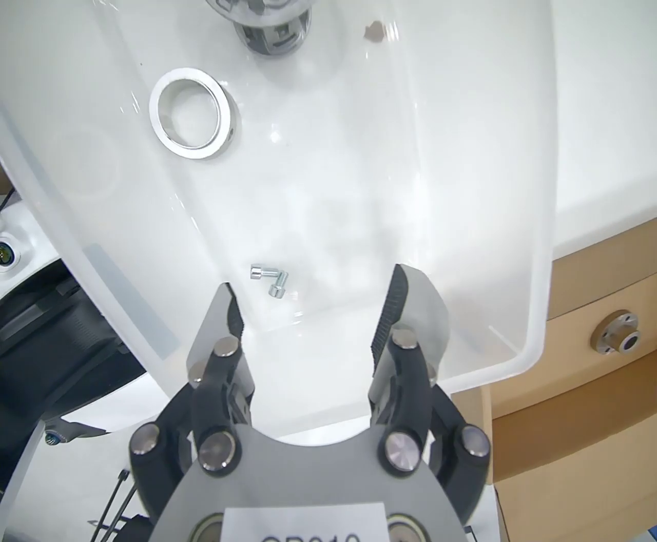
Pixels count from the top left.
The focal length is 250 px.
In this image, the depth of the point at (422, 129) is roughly sixteen centimetres.
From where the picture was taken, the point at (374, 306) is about twenty-two centimetres away.
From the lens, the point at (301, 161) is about seventeen centimetres away.
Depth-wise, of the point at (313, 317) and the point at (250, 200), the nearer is the point at (250, 200).
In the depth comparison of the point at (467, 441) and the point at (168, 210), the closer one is the point at (467, 441).
